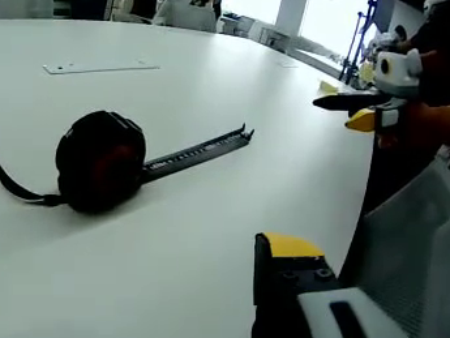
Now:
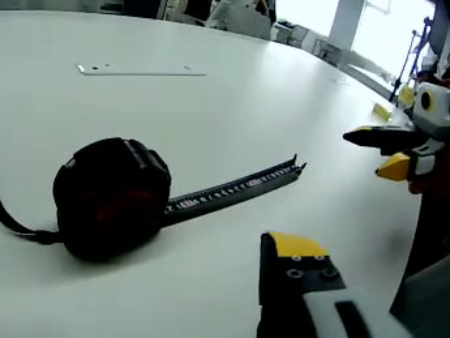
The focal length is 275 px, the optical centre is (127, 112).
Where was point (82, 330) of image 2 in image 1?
[98, 270]
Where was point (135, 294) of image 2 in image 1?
[132, 236]
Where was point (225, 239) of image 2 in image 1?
[194, 191]
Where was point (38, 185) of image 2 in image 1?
[37, 162]
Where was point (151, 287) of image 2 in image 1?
[144, 230]
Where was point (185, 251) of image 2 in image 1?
[165, 201]
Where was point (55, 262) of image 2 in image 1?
[63, 221]
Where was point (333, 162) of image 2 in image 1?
[283, 133]
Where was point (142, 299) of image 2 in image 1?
[139, 239]
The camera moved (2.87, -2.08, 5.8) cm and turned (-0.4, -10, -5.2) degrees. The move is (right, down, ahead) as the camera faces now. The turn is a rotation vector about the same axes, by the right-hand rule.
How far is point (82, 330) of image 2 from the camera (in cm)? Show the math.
Match in image 1: (98, 270)
Lens distortion: too large to triangulate
Depth ≈ 13.7 cm
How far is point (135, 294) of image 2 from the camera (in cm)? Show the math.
Match in image 1: (132, 236)
Lens distortion: too large to triangulate
Depth ≈ 16.9 cm
